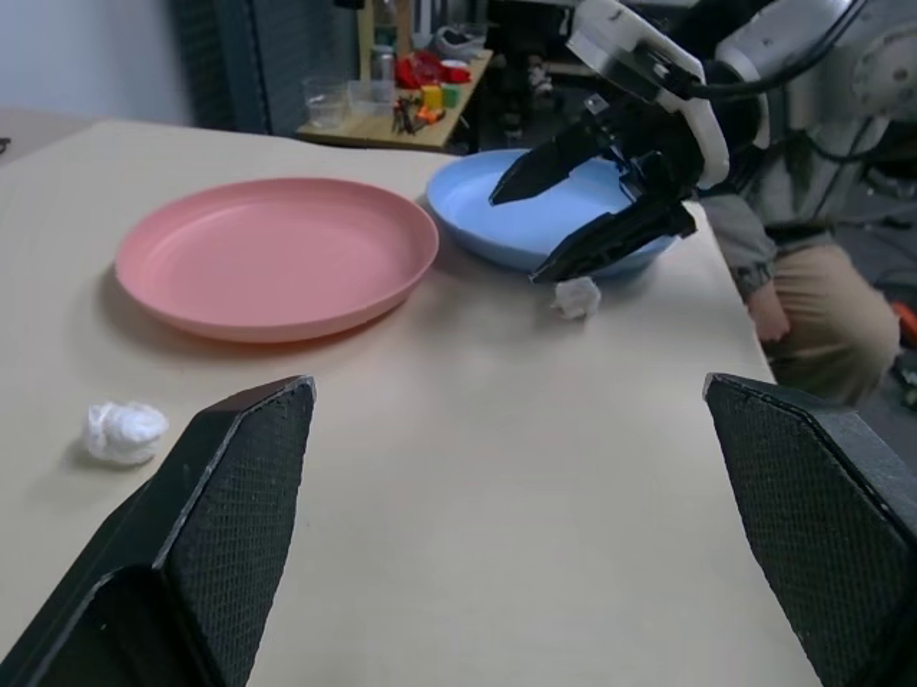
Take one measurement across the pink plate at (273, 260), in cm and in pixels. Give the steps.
True size ≈ 18.4 cm
Opposite edges: (116, 260), (431, 260)
Apparent size = 431 - 116 = 315 px
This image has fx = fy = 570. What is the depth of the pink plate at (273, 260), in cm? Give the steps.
Depth = focal length · true size / apparent size = 570 · 18.4 / 315 = 33.3 cm
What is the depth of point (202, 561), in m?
0.061
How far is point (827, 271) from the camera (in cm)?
90.5
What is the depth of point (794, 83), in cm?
30.8
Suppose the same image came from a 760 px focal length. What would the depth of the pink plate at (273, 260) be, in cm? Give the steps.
Depth = focal length · true size / apparent size = 760 · 18.4 / 315 = 44.4 cm
